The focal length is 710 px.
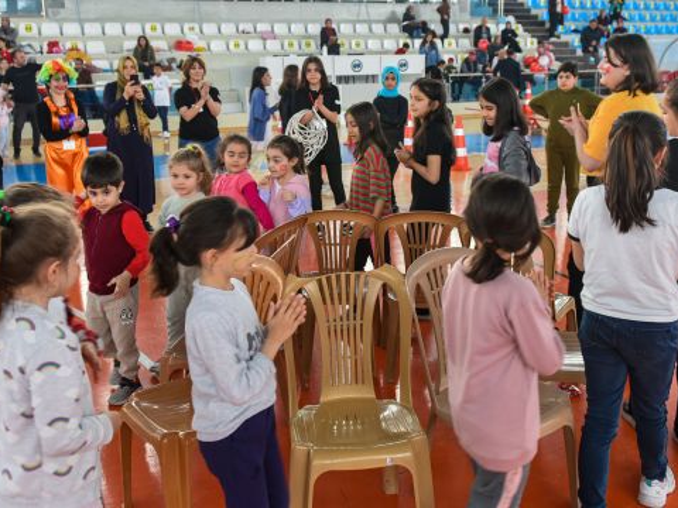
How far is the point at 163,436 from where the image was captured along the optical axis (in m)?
2.32

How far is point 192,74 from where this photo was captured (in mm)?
6188

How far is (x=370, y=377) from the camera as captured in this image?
2635mm

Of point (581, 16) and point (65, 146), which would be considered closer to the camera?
point (65, 146)

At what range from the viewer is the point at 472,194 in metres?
1.94

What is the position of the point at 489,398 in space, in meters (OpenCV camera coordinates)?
(0.40, 0.39, 1.91)

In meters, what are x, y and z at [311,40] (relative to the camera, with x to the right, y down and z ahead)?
(-0.71, -5.50, 18.11)

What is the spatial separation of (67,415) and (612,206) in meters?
1.71

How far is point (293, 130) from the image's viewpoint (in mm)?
5483

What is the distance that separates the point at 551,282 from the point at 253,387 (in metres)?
1.14

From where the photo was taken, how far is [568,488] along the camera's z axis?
2.76m

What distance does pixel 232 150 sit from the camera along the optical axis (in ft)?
12.6

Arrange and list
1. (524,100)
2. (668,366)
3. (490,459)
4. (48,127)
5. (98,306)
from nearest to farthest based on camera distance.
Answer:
(490,459) < (668,366) < (98,306) < (48,127) < (524,100)

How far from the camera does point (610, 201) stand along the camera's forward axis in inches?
88.9

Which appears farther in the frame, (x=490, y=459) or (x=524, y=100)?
(x=524, y=100)

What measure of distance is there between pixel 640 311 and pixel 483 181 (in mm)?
785

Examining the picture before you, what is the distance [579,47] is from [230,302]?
22.9m

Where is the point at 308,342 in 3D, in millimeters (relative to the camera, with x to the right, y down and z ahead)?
(-151, 437, 3487)

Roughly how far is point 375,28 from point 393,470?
18840mm

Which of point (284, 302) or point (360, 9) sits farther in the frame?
point (360, 9)

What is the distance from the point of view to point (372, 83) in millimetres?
16602

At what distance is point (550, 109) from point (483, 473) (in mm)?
4865

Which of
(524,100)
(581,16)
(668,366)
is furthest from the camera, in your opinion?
(581,16)
